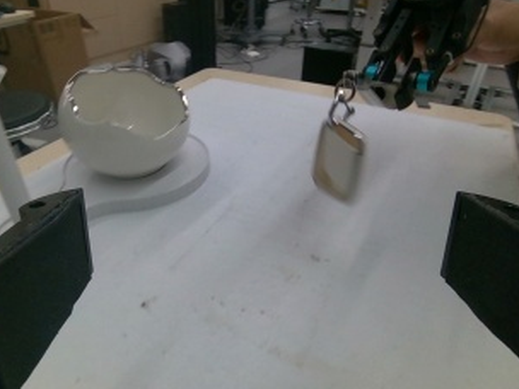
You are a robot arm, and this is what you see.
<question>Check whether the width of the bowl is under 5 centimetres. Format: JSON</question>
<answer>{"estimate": false}</answer>
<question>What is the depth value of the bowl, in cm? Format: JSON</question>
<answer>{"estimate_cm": 43.5}</answer>
